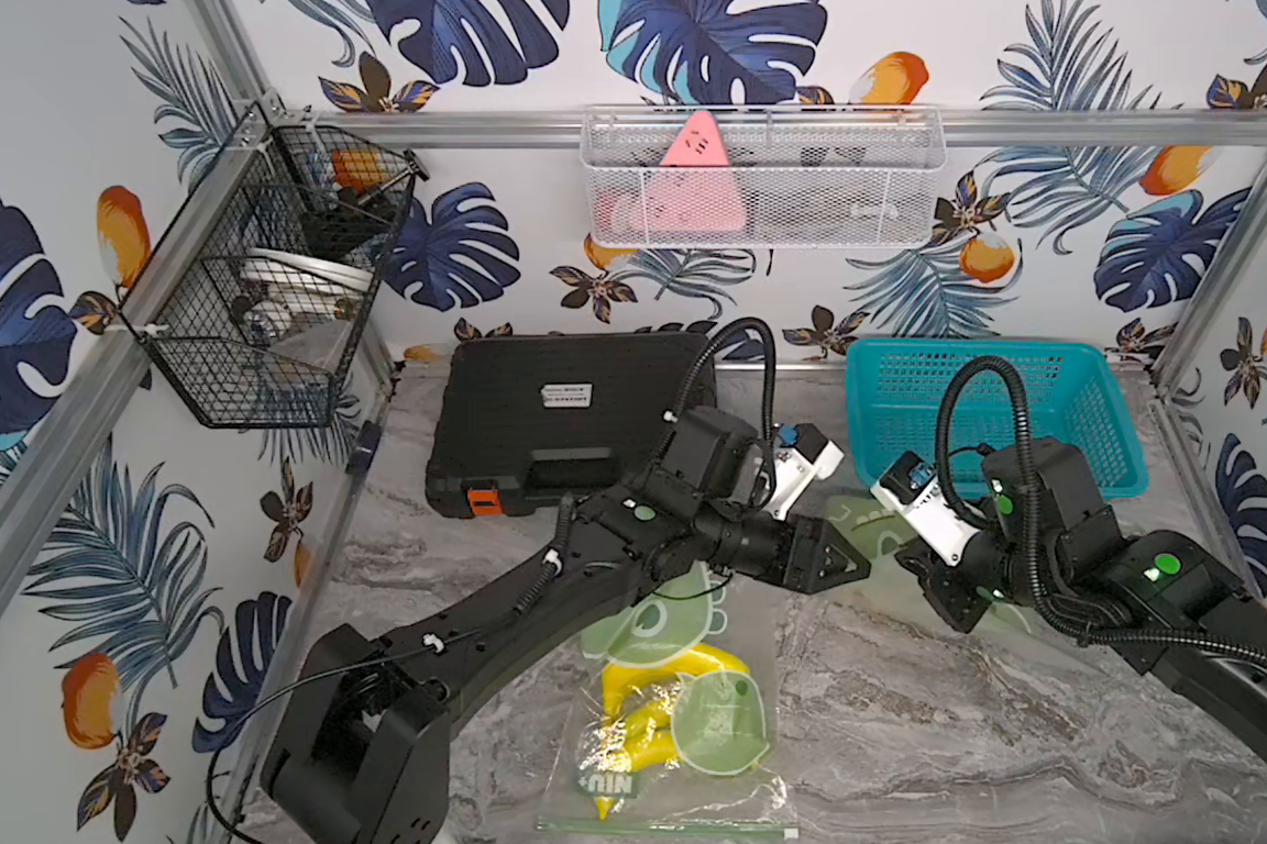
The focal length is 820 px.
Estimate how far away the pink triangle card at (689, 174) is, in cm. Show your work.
True span: about 13.1 cm
Edges: (689, 114), (689, 233)
Apparent span = 233 - 114 = 119 px
Depth = focal length * true span / apparent span = 820 * 13.1 / 119 = 90.3 cm
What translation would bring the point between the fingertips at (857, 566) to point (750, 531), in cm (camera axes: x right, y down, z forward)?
-10.2, -3.9, -7.3
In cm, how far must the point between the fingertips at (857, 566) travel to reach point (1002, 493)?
22.2
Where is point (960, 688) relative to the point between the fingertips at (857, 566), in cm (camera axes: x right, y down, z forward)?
14.2, 15.9, 16.1
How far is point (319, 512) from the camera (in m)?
1.108
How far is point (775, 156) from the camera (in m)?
0.960
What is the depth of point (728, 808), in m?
0.836
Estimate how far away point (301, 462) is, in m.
1.064
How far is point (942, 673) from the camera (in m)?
0.936
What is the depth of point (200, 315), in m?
0.788
